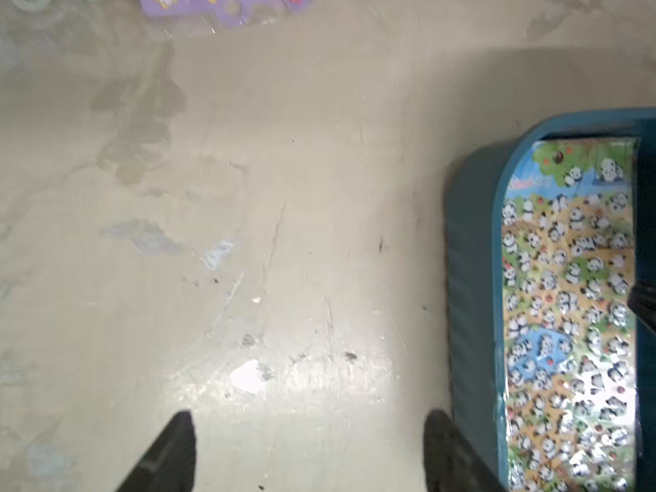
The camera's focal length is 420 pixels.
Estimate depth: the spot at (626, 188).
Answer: 28.4 centimeters.
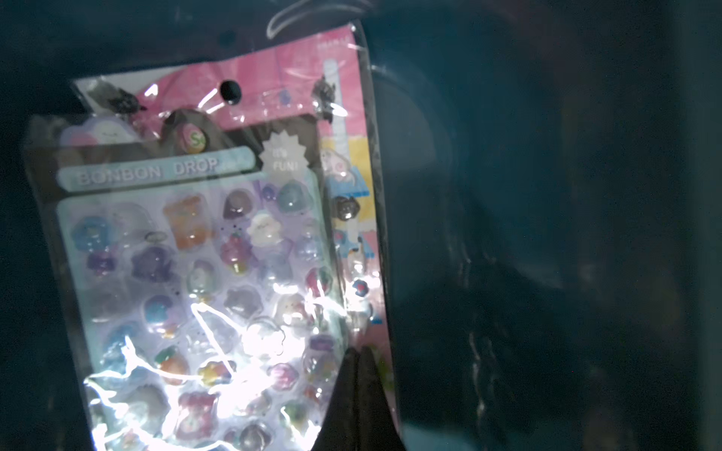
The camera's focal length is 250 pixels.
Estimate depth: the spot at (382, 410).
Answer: 6.7 centimeters.
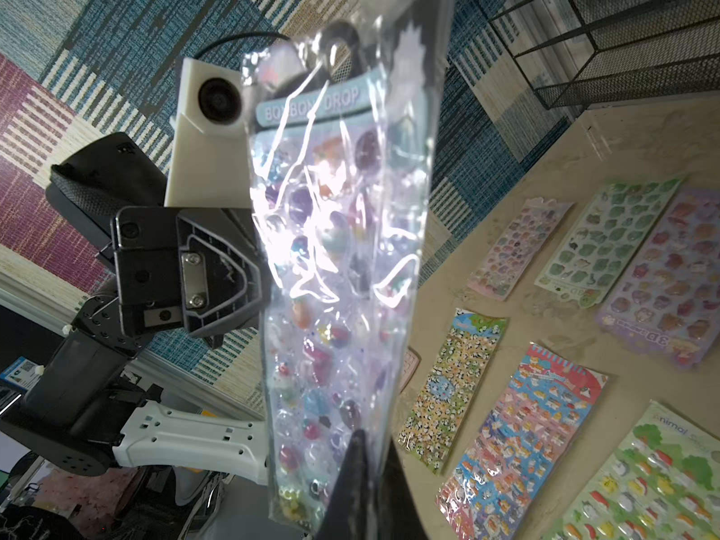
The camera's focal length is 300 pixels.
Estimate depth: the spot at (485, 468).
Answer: 35.1 centimeters.
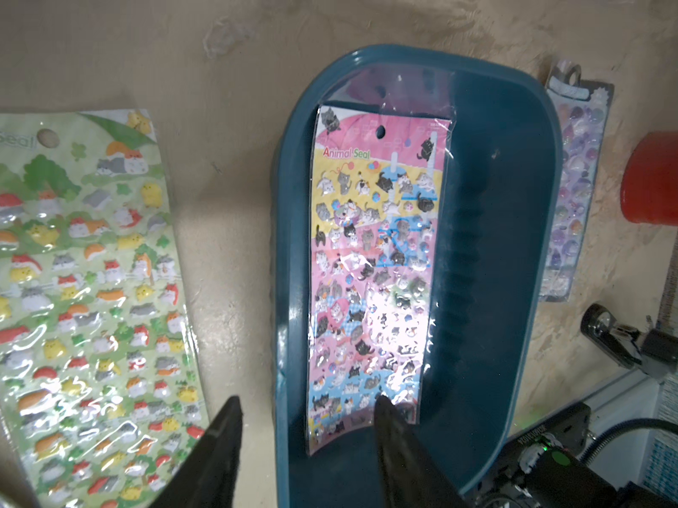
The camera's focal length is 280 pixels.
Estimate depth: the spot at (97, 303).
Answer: 14.1 centimeters.
